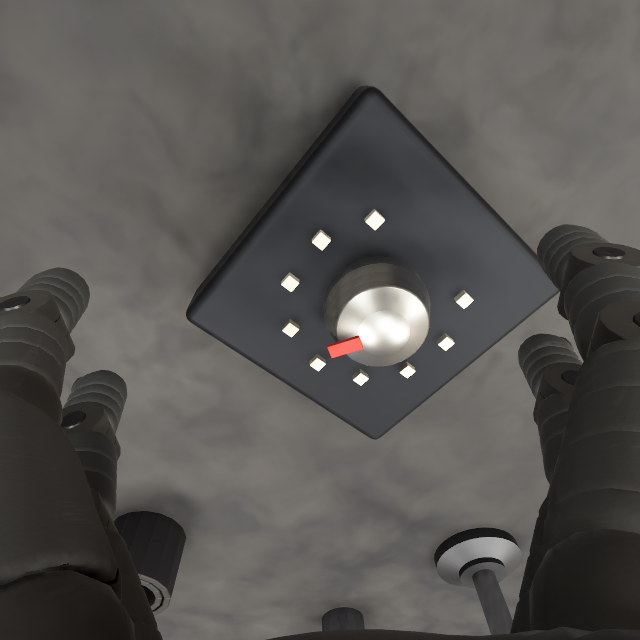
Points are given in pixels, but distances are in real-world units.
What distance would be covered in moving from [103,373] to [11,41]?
0.464ft

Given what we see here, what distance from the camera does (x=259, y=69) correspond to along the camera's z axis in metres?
0.179

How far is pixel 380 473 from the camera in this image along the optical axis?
0.990 ft

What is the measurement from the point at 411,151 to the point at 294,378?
0.393 feet

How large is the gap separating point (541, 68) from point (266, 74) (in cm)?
11.6

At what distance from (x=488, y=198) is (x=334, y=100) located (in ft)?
0.284

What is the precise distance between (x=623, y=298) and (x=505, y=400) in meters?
0.207

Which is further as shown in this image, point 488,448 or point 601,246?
point 488,448

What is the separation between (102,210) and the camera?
0.205m

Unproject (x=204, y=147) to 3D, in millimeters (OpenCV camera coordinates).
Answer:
(-52, -77, 193)

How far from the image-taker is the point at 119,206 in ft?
0.671

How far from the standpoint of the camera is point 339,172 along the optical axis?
0.171 m

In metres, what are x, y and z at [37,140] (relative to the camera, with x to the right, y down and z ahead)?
(-0.124, -0.079, 0.189)

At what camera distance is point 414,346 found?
0.185 m

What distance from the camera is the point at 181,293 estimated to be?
0.228 m

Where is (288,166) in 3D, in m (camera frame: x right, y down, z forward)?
(-0.014, -0.071, 0.198)

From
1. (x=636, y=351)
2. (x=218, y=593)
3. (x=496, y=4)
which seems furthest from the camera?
(x=218, y=593)

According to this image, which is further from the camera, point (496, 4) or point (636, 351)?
point (496, 4)

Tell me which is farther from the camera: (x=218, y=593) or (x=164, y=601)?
(x=218, y=593)

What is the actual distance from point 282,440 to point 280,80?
20.7 cm

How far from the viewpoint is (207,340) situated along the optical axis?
24.3 cm

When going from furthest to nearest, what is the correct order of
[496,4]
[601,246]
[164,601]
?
1. [164,601]
2. [496,4]
3. [601,246]

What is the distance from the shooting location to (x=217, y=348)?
9.68 inches
